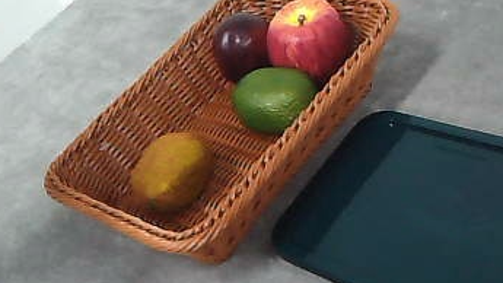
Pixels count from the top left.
In camera coordinates, the dark purple fruit at pixel (241, 43) has a depth of twenty-three inches.
In camera coordinates, the yellow-brown fruit at pixel (172, 168) has a depth of twenty inches.
In camera coordinates, the green fruit at pixel (274, 99) has a depth of twenty inches.
In camera coordinates, the red apple at pixel (309, 34) has a depth of twenty-one inches.
In camera coordinates, the dark tray at pixel (499, 253) has a depth of seventeen inches.
Measured in 3D, the distance from the dark tray at pixel (499, 253) to the red apple at pixel (309, 34) is nine inches.
The estimated width of the yellow-brown fruit at pixel (172, 168) is two inches.
